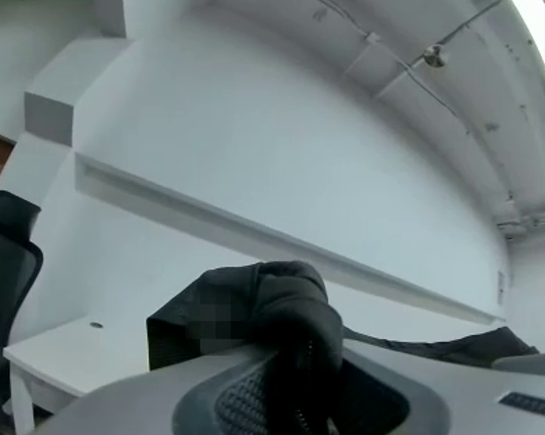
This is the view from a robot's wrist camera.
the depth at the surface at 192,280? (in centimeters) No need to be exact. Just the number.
99
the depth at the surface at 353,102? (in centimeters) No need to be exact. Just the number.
153
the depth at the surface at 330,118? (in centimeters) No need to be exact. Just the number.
139
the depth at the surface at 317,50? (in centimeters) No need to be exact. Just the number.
151
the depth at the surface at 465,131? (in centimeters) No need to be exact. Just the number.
146
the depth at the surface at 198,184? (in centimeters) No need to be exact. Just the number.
101
